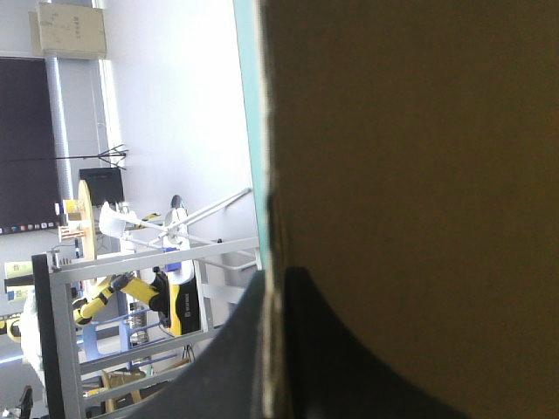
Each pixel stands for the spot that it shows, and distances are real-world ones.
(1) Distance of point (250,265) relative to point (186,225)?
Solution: 44.3 centimeters
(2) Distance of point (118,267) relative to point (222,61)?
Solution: 151.0 centimeters
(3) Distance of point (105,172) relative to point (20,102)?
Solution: 115.9 centimeters
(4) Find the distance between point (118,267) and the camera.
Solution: Around 163.2 centimeters.
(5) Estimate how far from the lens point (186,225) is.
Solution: Its depth is about 243.0 centimeters.
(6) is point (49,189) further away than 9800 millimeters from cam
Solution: Nope
